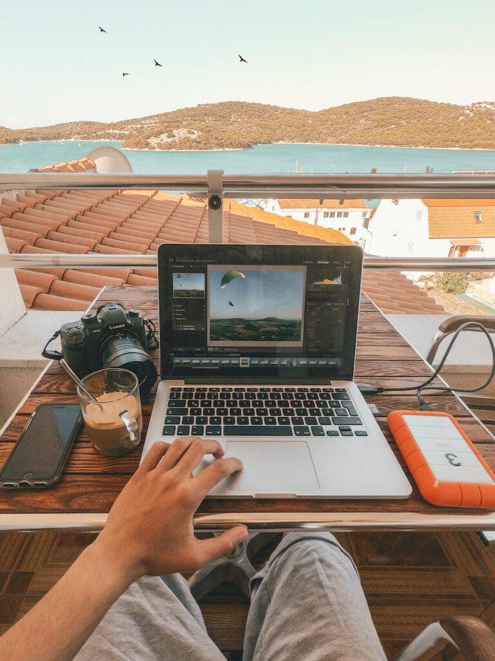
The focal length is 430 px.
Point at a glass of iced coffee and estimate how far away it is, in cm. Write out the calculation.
Pixel: (112, 411)
Endpoints: (107, 369), (116, 456)
Apparent size = sqrt((116 - 107)^2 + (456 - 369)^2) = 87 px
Actual size ≈ 9.9 cm
Distance = focal length * actual size / apparent size = 430 * 9.9 / 87 = 48.9 cm
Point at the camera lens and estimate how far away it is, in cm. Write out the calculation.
Pixel: (131, 360)
Endpoints: (109, 337), (153, 386)
Apparent size = sqrt((153 - 109)^2 + (386 - 337)^2) = 66 px
Actual size ≈ 8.5 cm
Distance = focal length * actual size / apparent size = 430 * 8.5 / 66 = 55.4 cm
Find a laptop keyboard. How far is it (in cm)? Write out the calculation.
Pixel: (260, 412)
Endpoints: (167, 412), (358, 416)
Apparent size = sqrt((358 - 167)^2 + (416 - 412)^2) = 191 px
Actual size ≈ 24.5 cm
Distance = focal length * actual size / apparent size = 430 * 24.5 / 191 = 55.2 cm
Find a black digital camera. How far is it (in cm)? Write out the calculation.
Pixel: (109, 343)
Endpoints: (54, 334), (157, 348)
Apparent size = sqrt((157 - 54)^2 + (348 - 334)^2) = 104 px
Actual size ≈ 14.3 cm
Distance = focal length * actual size / apparent size = 430 * 14.3 / 104 = 59.1 cm
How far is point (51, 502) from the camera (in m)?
0.437
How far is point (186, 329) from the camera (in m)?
0.593
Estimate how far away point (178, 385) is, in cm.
58.9
